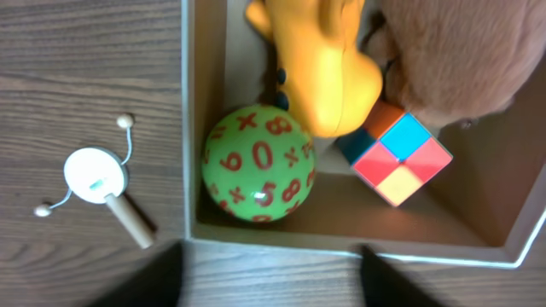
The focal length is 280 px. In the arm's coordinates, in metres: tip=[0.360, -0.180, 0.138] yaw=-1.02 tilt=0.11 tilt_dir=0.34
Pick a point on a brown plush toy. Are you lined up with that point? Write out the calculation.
Brown plush toy: pixel (461, 46)
Where the gripper would land: (270, 188)
Offset right in the image ~ 0.091 m
Offset up in the image ~ 0.068 m
Image right, in the arm's axes = (cos(yaw), sin(yaw)) = (cos(-1.02), sin(-1.02)) = (0.523, -0.852)
Image up, in the arm's axes = (-sin(yaw), cos(yaw)) = (0.852, 0.523)
Move = offset right * image right + offset up * image up = 0.091 * (0.523, -0.852) + 0.068 * (0.852, 0.523) = (0.106, -0.042) m
New position = tip + move = (0.360, -0.180) + (0.106, -0.042) = (0.466, -0.222) m
Length of the move = sqrt(0.106**2 + (-0.042)**2) = 0.114 m
Lined up (within 0.02 m)? 0.114 >= 0.02, so no
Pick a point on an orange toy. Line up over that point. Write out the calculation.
Orange toy: pixel (330, 80)
Where the gripper would land: (270, 188)
Offset right in the image ~ 0.034 m
Offset up in the image ~ 0.050 m
Image right, in the arm's axes = (cos(yaw), sin(yaw)) = (cos(-1.02), sin(-1.02)) = (0.523, -0.852)
Image up, in the arm's axes = (-sin(yaw), cos(yaw)) = (0.852, 0.523)
Move = offset right * image right + offset up * image up = 0.034 * (0.523, -0.852) + 0.050 * (0.852, 0.523) = (0.060, -0.003) m
New position = tip + move = (0.360, -0.180) + (0.060, -0.003) = (0.420, -0.183) m
Length of the move = sqrt(0.060**2 + (-0.003)**2) = 0.060 m
Lined up already (within 0.02 m)? 0.060 >= 0.02, so no
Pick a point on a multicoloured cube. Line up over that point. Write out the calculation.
Multicoloured cube: pixel (395, 154)
Where the gripper would land: (270, 188)
Offset right in the image ~ 0.082 m
Offset up in the image ~ 0.002 m
Image right, in the arm's axes = (cos(yaw), sin(yaw)) = (cos(-1.02), sin(-1.02)) = (0.523, -0.852)
Image up, in the arm's axes = (-sin(yaw), cos(yaw)) = (0.852, 0.523)
Move = offset right * image right + offset up * image up = 0.082 * (0.523, -0.852) + 0.002 * (0.852, 0.523) = (0.045, -0.069) m
New position = tip + move = (0.360, -0.180) + (0.045, -0.069) = (0.405, -0.249) m
Length of the move = sqrt(0.045**2 + (-0.069)**2) = 0.082 m
Lined up already (within 0.02 m)? 0.082 >= 0.02, so no
